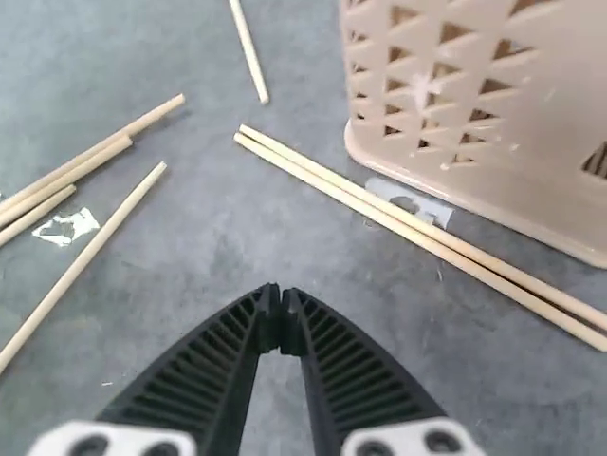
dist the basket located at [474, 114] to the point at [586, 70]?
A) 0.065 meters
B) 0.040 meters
B
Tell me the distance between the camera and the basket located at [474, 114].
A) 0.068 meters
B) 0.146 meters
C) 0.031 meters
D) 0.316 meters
B
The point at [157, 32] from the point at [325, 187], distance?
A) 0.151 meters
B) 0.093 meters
A
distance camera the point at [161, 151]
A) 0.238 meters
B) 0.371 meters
A
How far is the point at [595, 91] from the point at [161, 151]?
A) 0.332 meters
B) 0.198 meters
B
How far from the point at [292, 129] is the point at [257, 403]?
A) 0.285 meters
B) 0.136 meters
B
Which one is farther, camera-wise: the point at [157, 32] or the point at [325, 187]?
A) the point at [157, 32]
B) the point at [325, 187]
A
